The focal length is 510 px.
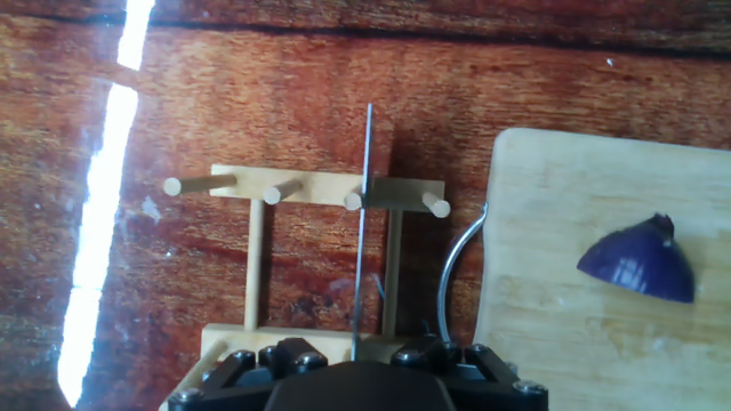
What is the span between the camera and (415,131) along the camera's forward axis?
35.6 cm

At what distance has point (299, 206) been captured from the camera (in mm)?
359

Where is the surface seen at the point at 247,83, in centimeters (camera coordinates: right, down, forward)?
(-8.4, -8.1, 35.6)

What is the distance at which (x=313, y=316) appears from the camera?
364 millimetres

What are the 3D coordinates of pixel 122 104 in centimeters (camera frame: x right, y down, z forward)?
(-17.0, -6.7, 35.7)

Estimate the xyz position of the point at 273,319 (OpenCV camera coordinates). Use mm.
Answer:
(-67, 83, 364)

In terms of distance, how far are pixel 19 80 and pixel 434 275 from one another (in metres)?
0.318

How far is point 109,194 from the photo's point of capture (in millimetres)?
361

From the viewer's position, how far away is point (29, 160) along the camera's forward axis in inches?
14.17

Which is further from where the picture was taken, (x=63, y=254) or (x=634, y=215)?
(x=63, y=254)

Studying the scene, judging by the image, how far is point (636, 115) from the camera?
35.4 centimetres

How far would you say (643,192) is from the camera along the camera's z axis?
339 millimetres

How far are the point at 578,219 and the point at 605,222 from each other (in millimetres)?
18

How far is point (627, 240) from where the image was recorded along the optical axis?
1.072 feet

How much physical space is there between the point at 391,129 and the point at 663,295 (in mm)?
198

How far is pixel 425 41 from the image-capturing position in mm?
352

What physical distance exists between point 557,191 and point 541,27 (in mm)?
111

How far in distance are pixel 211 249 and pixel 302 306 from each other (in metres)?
0.075

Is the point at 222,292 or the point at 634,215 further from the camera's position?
the point at 222,292

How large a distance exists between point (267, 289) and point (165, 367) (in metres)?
0.092
